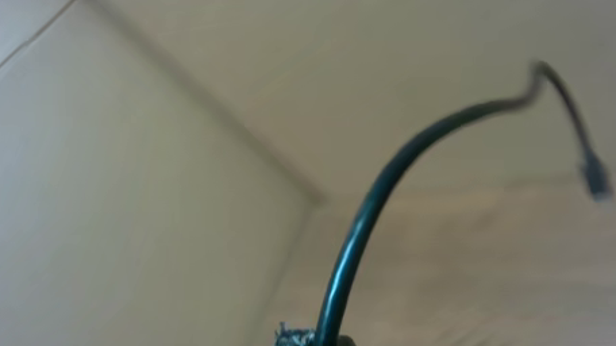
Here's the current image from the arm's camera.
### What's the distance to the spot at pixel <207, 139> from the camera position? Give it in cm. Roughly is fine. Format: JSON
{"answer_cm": 97}

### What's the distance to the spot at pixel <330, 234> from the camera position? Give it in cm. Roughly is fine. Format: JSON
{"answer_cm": 98}

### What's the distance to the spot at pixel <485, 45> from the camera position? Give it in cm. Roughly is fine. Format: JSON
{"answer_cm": 50}

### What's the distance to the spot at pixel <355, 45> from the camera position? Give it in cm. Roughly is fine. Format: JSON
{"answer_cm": 60}

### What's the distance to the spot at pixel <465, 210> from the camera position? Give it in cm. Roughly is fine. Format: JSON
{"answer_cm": 72}

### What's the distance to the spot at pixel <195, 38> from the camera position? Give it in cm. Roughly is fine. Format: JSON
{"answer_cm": 76}

